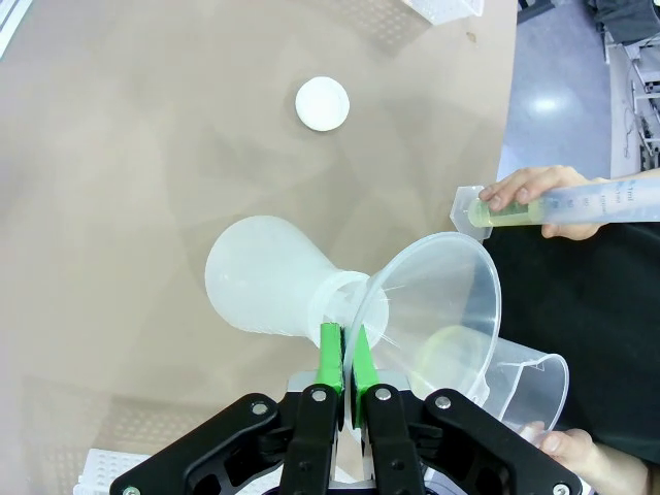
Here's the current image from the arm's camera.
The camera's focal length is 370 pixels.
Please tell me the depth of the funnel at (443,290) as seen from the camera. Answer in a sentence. The camera sees the funnel at (443,290) at a depth of 172 mm.
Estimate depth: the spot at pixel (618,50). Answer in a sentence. The distance between the lens and the spot at pixel (618,50) is 2633 mm.
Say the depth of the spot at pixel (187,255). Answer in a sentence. The camera is separated from the spot at pixel (187,255) by 306 mm.
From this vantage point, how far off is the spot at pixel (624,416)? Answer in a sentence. The camera is separated from the spot at pixel (624,416) by 300 mm.
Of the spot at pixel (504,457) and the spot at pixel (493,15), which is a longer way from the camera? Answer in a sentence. Between the spot at pixel (504,457) and the spot at pixel (493,15), the object deeper in the scene is the spot at pixel (493,15).
